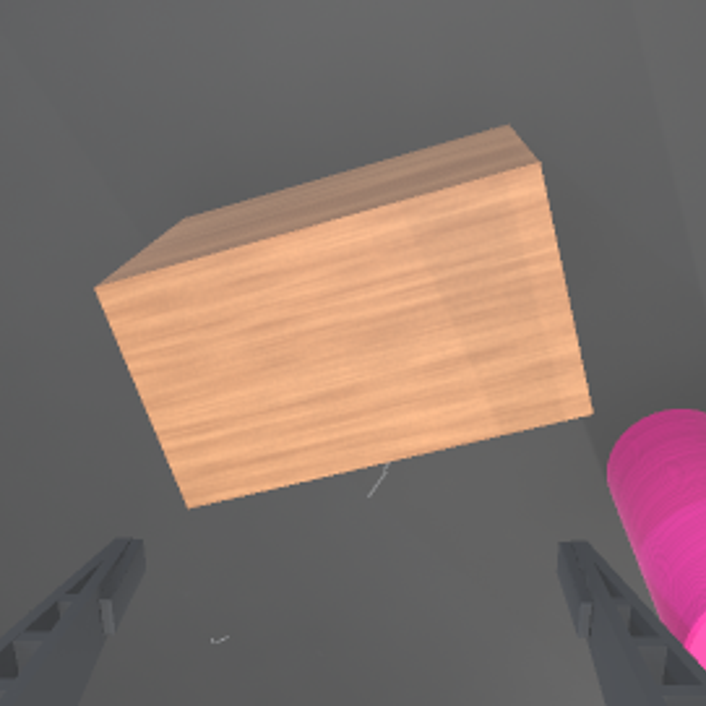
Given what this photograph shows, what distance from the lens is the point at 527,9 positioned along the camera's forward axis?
0.597 ft

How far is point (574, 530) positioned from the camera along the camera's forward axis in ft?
0.73

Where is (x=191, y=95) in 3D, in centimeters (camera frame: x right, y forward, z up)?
(-3.5, 19.4, 5.6)

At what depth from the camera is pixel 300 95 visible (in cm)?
19.2

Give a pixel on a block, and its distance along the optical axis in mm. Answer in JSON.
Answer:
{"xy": [353, 321], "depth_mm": 147}

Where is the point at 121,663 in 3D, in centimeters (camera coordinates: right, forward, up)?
(-6.7, 24.9, -9.0)

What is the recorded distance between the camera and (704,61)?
0.18 m

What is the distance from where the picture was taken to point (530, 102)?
18.8 centimetres

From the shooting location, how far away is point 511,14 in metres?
0.18

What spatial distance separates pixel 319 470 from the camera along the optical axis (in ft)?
0.52

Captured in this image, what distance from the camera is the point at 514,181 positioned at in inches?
5.39
